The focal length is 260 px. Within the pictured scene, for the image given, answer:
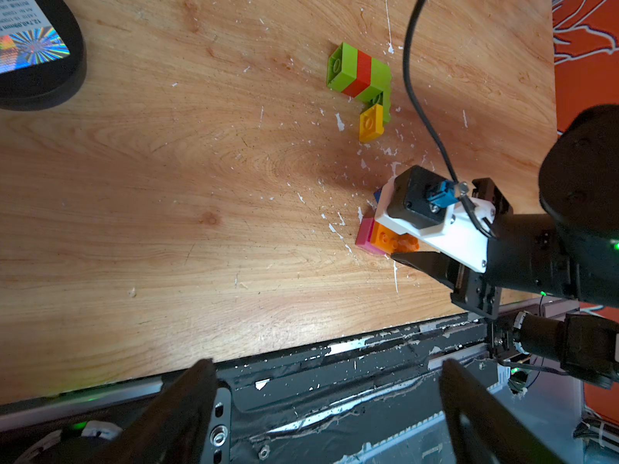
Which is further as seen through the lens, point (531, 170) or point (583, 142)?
point (531, 170)

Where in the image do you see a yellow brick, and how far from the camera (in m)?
(370, 122), 0.293 m

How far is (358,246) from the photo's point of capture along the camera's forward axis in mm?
299

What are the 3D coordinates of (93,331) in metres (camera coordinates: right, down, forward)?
(-0.152, 0.066, 0.196)

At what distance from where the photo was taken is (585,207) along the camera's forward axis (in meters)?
0.117

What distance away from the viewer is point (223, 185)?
0.238 meters

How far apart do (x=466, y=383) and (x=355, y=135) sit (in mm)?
276

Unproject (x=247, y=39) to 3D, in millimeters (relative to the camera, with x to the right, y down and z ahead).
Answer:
(-60, -175, 252)

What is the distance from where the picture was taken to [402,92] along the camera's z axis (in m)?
0.346

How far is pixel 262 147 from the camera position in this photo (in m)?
0.255

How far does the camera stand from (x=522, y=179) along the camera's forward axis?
0.494 m

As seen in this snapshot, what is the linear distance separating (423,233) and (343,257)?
11.9cm

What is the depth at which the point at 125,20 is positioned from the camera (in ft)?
0.686

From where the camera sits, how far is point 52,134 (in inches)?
7.44

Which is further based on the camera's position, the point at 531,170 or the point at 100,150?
the point at 531,170

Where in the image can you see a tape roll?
(18,60)

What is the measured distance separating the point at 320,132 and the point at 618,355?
1.534 ft

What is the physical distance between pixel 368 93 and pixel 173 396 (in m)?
0.311

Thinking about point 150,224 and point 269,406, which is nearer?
point 150,224
